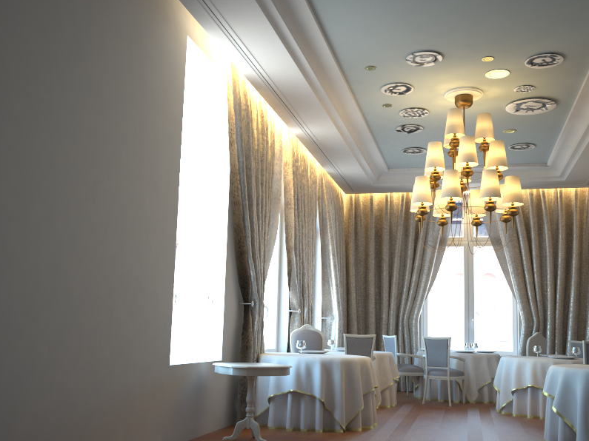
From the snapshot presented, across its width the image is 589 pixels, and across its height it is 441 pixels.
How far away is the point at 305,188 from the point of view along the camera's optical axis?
10697mm

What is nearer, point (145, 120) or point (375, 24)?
point (145, 120)

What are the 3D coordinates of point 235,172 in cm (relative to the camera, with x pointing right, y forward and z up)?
(-70, 775, 57)

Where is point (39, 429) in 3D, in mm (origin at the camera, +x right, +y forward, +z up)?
(-1671, 4264, -1372)

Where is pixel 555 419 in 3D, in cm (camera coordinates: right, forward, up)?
(275, 688, -211)

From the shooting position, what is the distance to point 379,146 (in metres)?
11.3

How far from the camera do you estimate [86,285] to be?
15.9ft

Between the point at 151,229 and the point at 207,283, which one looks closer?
the point at 151,229

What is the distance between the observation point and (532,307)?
12571mm

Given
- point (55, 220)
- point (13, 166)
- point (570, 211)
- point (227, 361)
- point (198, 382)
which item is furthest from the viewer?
point (570, 211)

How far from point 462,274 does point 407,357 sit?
7.43 meters

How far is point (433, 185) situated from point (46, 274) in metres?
5.72

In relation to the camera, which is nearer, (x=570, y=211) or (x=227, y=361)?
(x=227, y=361)

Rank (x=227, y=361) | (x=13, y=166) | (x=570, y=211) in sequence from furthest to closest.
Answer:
1. (x=570, y=211)
2. (x=227, y=361)
3. (x=13, y=166)

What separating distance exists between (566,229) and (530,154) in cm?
226

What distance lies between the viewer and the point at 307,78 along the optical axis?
308 inches

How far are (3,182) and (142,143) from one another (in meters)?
1.84

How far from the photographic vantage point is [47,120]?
4437 mm

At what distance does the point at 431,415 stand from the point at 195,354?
3696 millimetres

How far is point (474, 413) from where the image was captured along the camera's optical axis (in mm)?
9527

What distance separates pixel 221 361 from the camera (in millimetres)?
7431

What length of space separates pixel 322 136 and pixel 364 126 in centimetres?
68

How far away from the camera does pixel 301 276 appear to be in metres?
10.3
